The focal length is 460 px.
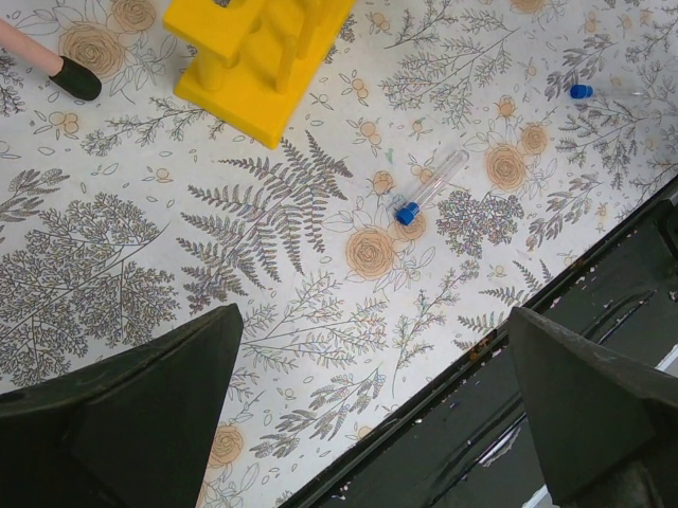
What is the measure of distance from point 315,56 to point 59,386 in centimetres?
31.3

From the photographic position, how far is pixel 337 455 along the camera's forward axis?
1.107ft

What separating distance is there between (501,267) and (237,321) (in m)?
0.288

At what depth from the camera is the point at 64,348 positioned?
30.5cm

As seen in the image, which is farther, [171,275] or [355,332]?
[355,332]

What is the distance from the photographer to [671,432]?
6.2 centimetres

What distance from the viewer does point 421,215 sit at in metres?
0.367

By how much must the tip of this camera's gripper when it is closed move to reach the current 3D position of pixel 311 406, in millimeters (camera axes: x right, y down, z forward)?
(-30, 92, 188)

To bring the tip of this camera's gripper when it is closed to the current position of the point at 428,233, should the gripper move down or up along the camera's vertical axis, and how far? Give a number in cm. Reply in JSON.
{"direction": "up", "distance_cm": 3.7}

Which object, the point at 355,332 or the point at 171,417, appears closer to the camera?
the point at 171,417

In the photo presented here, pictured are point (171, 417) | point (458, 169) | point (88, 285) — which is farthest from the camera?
point (458, 169)

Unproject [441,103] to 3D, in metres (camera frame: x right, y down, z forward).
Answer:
(0.087, -0.127, 0.379)

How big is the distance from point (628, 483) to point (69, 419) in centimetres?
9.1

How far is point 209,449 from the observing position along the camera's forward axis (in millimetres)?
125

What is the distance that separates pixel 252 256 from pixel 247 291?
0.083 feet

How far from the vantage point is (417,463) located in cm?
34.9

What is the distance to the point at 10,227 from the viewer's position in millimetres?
303

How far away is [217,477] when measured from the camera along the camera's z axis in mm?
319

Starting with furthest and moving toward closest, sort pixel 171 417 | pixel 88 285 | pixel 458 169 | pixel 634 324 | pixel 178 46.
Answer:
pixel 634 324
pixel 458 169
pixel 178 46
pixel 88 285
pixel 171 417

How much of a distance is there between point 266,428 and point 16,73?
0.941ft

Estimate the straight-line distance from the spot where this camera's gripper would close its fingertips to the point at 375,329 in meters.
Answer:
0.207

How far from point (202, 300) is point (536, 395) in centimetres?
25.5

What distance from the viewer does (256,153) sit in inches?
13.44

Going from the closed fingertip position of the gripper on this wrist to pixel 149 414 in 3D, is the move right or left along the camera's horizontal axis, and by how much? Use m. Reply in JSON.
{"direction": "left", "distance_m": 0.049}

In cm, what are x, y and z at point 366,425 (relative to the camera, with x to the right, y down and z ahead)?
(2.1, 13.1, 34.4)

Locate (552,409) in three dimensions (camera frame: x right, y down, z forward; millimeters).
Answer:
(52, 38, 106)

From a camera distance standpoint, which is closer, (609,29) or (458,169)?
(458,169)
